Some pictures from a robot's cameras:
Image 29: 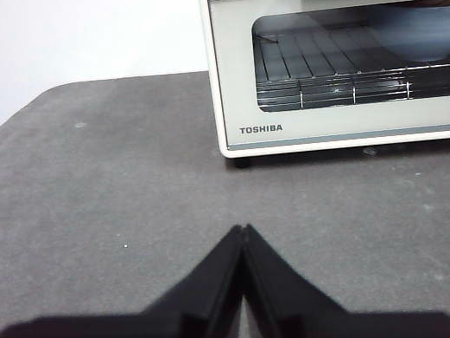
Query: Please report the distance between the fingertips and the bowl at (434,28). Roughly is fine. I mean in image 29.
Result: roughly 30 centimetres
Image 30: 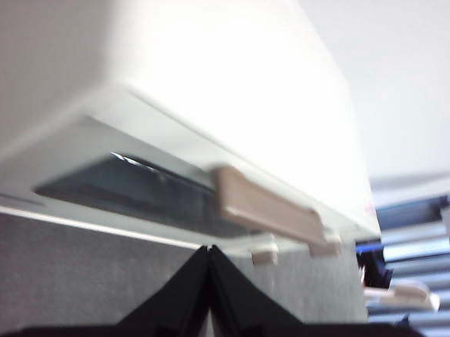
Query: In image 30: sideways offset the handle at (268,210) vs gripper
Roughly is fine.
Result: right: 4 centimetres
